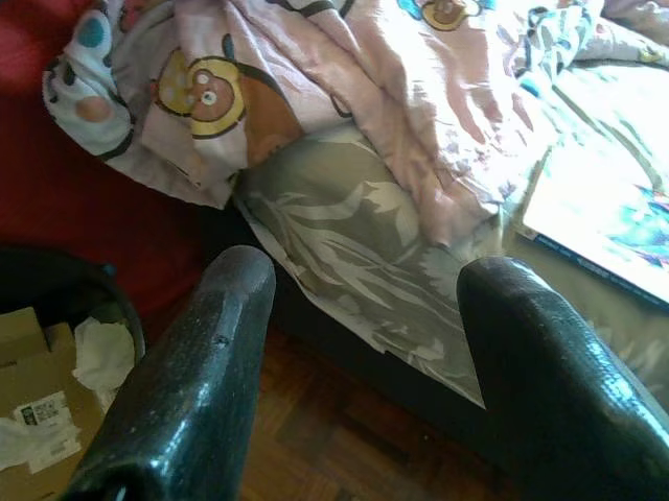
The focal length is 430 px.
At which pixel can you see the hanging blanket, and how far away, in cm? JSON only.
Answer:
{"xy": [315, 84], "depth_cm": 42.2}

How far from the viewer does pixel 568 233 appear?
403mm

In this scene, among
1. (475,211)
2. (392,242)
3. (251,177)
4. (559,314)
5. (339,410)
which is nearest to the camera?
(559,314)

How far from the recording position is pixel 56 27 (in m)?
0.40

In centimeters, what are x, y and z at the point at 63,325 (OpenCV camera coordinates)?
(-34.5, 9.7, 53.6)

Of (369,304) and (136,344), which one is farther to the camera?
(369,304)

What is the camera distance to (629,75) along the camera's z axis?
652mm

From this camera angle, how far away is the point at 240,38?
401 mm

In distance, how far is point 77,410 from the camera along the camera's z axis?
0.50m

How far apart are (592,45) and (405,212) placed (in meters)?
0.46

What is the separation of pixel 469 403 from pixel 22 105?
2.002ft

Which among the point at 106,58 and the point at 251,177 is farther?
the point at 251,177

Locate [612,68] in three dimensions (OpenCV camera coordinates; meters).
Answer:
(0.431, -0.282, 0.653)

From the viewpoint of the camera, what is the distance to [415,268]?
450 millimetres

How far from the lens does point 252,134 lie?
16.09 inches

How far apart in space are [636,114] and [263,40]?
52.1 cm

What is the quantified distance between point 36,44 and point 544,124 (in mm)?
540

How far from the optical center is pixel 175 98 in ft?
1.37
